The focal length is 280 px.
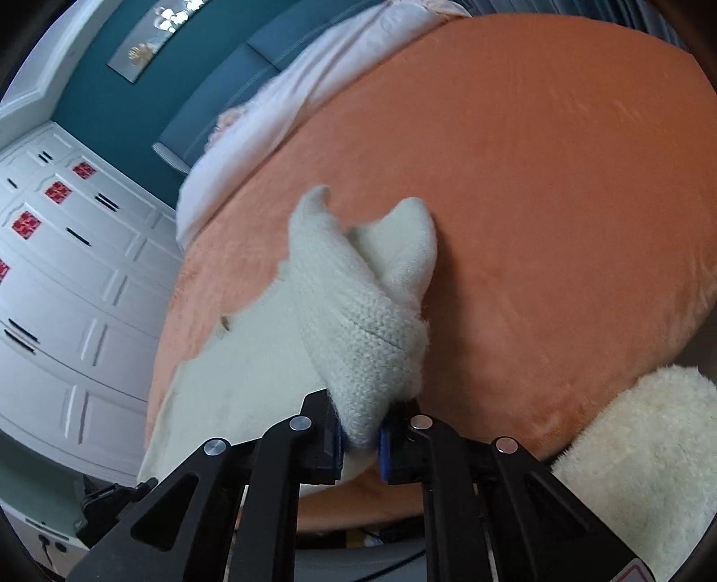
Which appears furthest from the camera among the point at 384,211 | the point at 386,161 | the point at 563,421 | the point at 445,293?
the point at 386,161

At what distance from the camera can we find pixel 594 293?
120mm

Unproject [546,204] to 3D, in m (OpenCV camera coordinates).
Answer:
(0.137, -0.073, 0.162)

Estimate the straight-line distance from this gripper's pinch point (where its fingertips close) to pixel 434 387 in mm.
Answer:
56

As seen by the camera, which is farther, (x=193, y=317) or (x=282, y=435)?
(x=193, y=317)

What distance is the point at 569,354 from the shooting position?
0.118 meters

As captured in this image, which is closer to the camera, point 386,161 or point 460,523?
point 460,523

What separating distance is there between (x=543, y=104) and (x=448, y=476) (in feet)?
1.169

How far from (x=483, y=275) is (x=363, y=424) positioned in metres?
0.134

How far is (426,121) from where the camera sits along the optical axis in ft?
1.037

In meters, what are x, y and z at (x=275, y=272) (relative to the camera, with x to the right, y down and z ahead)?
(-0.112, -0.041, 0.358)

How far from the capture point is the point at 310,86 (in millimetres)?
785

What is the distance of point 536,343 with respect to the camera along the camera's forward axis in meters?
0.133

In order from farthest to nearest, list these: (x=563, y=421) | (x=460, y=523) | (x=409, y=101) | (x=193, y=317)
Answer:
(x=193, y=317)
(x=409, y=101)
(x=563, y=421)
(x=460, y=523)

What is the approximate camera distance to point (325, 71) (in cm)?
77.4

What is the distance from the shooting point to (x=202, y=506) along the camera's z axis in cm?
4.4

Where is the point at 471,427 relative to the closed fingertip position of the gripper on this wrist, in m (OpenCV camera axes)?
(0.061, 0.033, 0.006)

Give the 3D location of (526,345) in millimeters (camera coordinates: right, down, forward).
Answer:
(95, 24, 137)

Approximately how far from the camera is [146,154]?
55.37 inches

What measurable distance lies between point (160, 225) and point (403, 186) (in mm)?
2153

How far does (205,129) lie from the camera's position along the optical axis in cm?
135.9

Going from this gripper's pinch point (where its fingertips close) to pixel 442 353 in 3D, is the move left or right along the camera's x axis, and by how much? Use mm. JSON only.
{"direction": "right", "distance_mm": 51}

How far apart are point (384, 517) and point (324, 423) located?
12.1 cm

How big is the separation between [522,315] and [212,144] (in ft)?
5.868

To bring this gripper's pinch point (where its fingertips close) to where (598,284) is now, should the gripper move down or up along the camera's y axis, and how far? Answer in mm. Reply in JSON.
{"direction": "up", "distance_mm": 48}

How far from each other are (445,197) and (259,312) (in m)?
0.229
